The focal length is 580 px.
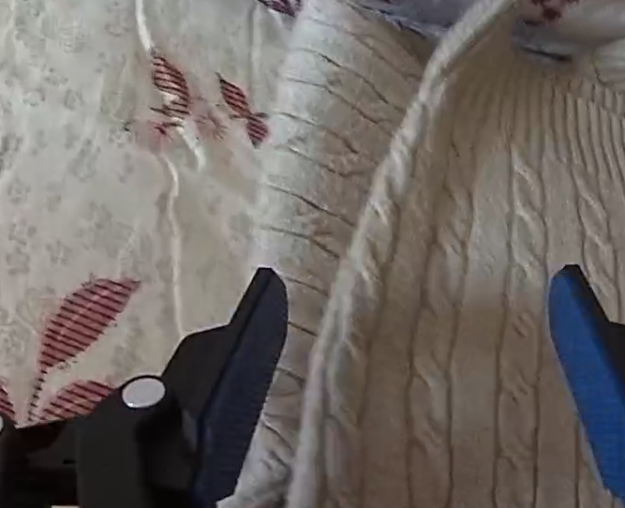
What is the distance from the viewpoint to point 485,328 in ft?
0.515

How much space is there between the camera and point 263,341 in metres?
0.106

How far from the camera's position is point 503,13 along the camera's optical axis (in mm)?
188

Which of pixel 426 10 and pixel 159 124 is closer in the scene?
pixel 159 124

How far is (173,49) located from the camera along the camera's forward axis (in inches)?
7.55

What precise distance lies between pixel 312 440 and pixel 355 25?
0.422 ft

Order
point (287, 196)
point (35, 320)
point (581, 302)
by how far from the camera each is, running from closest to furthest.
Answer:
1. point (581, 302)
2. point (35, 320)
3. point (287, 196)

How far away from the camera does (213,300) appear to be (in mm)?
163

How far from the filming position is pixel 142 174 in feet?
0.563

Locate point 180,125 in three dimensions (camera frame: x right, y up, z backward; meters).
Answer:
(-0.044, 0.040, -0.182)

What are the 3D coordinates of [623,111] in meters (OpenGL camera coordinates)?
(0.141, 0.062, -0.229)

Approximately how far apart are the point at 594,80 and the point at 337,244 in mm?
152

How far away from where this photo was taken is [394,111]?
18.0 cm

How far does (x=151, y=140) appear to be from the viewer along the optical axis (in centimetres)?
17.7

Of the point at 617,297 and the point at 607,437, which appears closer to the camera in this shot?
the point at 607,437

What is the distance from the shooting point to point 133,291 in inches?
6.23

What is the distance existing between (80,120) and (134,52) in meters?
0.034

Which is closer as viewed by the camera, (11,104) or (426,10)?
(11,104)

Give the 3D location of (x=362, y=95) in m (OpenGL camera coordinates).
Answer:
(0.015, 0.050, -0.177)

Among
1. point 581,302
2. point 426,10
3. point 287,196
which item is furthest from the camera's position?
point 426,10

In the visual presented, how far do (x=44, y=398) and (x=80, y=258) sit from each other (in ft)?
0.136

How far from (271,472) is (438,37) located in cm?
17.6

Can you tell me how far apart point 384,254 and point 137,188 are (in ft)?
0.251
